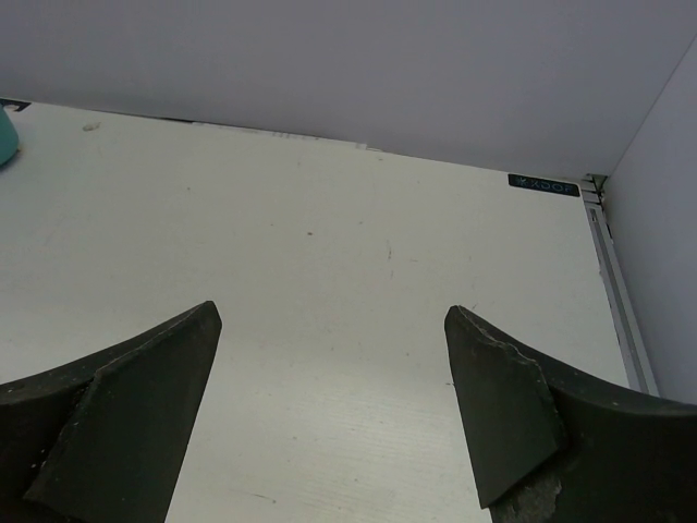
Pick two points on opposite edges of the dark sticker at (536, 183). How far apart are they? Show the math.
Real size ≈ 10.9 cm
Opposite edges: (509, 179), (579, 191)
Size in the image = √((579 − 509)² + (191 − 179)²) = 71 px
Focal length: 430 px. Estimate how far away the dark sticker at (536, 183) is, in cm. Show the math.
Distance from the camera = focal length × real size ÷ size in the image = 430 × 10.9 ÷ 71 = 66.0 cm
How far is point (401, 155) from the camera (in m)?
0.748
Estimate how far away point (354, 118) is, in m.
0.716
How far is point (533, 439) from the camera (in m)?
0.082
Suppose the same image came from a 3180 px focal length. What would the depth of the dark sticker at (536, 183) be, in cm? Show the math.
Distance from the camera = focal length × real size ÷ size in the image = 3180 × 10.9 ÷ 71 = 488.2 cm
